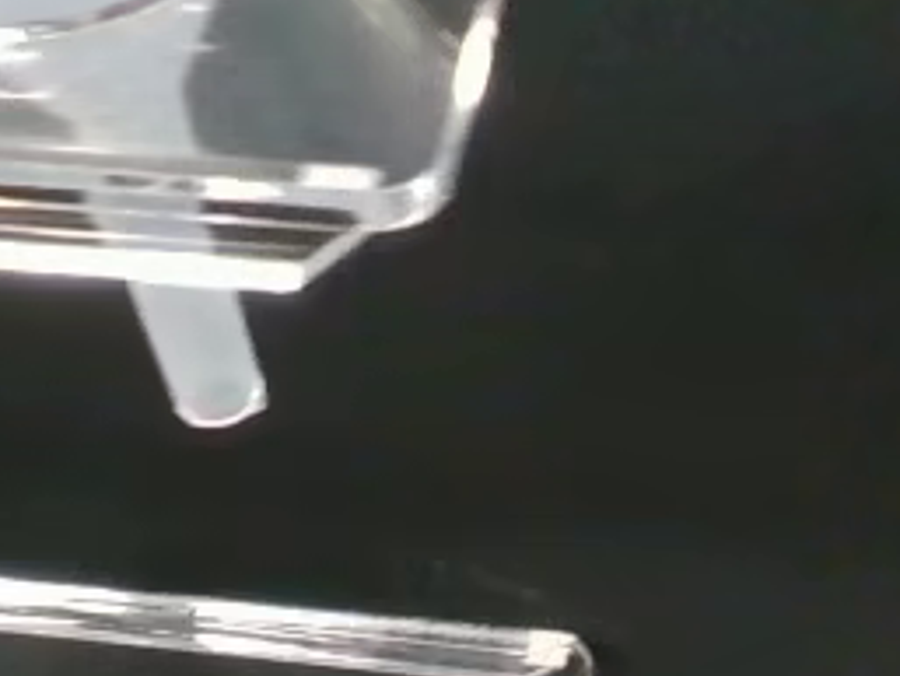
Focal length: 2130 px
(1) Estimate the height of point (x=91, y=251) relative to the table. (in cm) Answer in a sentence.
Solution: Its height is 17.9cm.
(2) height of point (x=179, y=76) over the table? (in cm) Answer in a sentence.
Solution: Its height is 18.4cm.
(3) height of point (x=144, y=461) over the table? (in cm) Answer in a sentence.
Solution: It's 0.0cm up.
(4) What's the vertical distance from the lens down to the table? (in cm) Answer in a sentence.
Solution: The camera is at 29.2cm.
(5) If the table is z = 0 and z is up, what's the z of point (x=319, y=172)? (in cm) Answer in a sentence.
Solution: Its height is 18.4cm.
